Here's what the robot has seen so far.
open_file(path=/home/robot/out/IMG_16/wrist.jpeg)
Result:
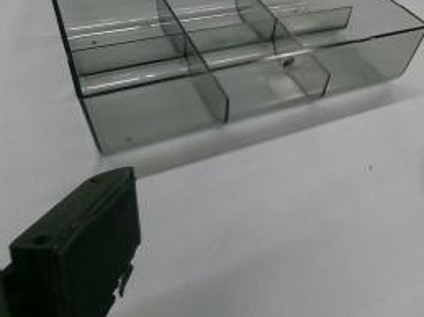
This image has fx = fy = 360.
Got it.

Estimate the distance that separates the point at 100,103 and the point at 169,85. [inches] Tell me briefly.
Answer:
Somewhere around 1.1 inches.
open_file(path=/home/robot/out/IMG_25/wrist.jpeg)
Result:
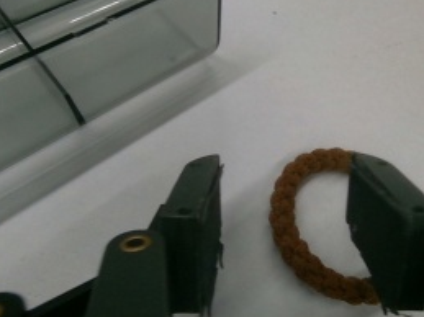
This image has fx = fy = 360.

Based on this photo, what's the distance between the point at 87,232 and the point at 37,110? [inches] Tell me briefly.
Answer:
1.6 inches or so.
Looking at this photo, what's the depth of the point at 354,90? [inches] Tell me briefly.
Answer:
Maybe 5.9 inches.
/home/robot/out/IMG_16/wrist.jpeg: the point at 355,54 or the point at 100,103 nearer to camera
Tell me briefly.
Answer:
Closer: the point at 100,103
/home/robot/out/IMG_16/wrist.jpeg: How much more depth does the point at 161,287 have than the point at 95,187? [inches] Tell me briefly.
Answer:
That's about 2.2 inches.
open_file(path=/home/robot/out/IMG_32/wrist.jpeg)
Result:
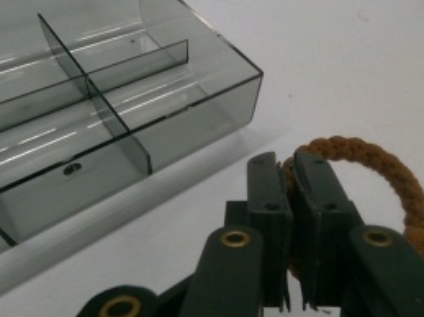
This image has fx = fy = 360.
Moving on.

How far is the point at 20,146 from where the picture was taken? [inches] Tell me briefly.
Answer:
About 7.2 inches.
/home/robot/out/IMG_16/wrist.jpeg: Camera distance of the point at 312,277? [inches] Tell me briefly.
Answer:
5.5 inches or so.
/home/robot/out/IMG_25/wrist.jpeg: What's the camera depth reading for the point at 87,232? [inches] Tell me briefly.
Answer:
I'd say 4.7 inches.
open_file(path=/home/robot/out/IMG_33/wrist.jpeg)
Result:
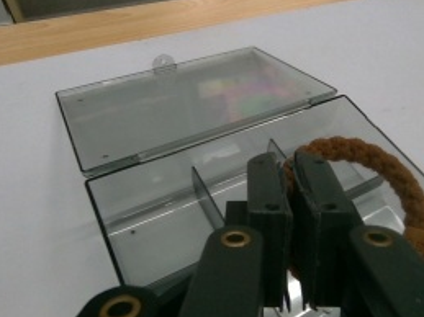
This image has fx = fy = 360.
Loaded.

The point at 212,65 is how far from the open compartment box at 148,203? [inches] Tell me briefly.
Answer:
I get 6.1 inches.
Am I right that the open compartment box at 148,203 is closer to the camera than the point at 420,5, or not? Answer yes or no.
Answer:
yes
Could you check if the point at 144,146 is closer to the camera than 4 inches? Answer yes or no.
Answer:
no
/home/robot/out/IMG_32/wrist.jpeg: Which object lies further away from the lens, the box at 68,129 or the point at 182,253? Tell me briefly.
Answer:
The box at 68,129, by depth.
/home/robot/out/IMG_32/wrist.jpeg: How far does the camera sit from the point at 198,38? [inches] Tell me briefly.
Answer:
Close to 7.7 inches.
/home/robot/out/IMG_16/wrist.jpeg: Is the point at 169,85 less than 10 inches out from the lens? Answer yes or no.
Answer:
yes
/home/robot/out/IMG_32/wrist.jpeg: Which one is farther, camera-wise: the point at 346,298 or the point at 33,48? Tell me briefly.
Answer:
I'd go with the point at 33,48.
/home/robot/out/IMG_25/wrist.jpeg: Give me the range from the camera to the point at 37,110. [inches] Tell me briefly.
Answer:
Estimated at 4.3 inches.
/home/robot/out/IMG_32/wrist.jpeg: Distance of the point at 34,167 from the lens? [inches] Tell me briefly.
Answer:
Close to 7.0 inches.
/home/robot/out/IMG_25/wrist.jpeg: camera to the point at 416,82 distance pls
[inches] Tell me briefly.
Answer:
Roughly 6.0 inches.
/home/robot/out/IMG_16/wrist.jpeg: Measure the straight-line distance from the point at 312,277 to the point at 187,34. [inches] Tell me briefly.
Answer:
roughly 5.7 inches
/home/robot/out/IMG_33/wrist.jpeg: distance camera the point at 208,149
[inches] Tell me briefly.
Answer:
The depth is 8.8 inches.
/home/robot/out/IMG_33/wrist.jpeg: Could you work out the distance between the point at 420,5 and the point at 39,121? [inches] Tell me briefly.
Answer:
About 18.1 inches, straight-line.
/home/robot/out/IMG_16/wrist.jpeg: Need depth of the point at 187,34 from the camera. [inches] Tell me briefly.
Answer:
That's 8.0 inches.
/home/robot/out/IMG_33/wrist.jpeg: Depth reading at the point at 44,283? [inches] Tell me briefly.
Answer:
Approximately 8.0 inches.
